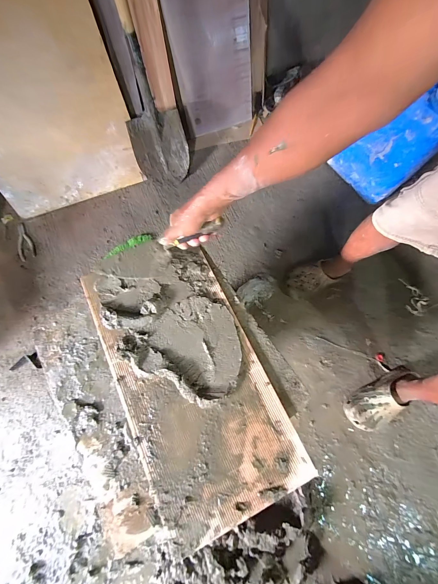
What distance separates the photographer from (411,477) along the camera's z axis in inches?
31.49

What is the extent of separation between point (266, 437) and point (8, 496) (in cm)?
86.9

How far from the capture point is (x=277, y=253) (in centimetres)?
103.5

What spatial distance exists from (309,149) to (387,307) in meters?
0.90

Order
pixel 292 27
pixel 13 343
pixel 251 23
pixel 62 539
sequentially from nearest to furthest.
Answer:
pixel 62 539
pixel 13 343
pixel 251 23
pixel 292 27

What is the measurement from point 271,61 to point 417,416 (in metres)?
1.70

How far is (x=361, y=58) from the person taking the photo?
0.22 m

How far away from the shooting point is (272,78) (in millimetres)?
1333

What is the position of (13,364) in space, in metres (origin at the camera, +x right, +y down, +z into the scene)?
(-0.743, 0.260, 0.896)

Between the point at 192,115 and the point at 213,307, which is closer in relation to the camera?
the point at 213,307

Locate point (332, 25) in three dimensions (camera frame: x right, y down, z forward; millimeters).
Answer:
(550, -1290, 1193)

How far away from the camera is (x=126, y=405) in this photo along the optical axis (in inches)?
20.74

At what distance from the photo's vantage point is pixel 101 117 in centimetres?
97.4

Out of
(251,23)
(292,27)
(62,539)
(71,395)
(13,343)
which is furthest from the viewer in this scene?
(292,27)

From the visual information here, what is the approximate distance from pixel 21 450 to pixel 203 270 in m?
0.86

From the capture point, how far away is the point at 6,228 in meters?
1.08

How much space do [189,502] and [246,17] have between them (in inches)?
63.26

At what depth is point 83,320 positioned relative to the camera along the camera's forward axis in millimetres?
591

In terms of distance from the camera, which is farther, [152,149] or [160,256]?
[152,149]

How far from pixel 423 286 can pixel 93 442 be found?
4.074ft

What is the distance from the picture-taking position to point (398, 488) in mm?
789

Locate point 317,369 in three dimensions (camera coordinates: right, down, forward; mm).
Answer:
(350, 274, 895)
